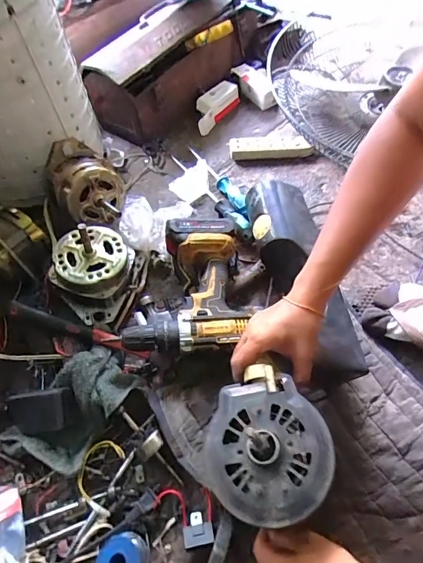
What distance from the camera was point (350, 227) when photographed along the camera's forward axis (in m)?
0.385

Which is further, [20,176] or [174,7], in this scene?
[174,7]

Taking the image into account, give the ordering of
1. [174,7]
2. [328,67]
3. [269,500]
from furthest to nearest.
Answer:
[328,67]
[174,7]
[269,500]

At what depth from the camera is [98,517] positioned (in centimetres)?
46.0

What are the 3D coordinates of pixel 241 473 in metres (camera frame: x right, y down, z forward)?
(0.029, 0.187, 0.348)

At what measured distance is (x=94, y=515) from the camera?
0.461m

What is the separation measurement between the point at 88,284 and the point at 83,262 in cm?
3.8

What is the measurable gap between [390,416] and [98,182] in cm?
58.6

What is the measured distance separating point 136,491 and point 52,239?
0.427 metres

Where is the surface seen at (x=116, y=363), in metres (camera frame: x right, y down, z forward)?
(-0.147, 0.127, 0.552)

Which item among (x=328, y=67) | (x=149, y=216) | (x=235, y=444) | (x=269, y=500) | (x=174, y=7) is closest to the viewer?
(x=269, y=500)

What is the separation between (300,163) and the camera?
0.770 metres

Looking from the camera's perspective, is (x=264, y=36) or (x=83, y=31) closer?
(x=83, y=31)

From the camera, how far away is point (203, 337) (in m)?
0.508

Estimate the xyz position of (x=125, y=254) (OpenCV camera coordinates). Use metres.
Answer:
(-0.140, -0.044, 0.580)

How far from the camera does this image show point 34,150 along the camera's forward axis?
617 mm

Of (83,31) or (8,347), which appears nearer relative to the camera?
(8,347)

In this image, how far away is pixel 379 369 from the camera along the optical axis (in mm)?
536

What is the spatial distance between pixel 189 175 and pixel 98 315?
1.200 feet

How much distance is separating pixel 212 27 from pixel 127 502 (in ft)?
2.934

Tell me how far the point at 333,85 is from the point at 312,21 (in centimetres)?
37.7

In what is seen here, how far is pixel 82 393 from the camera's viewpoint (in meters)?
0.492

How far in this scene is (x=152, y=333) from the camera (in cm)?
50.9
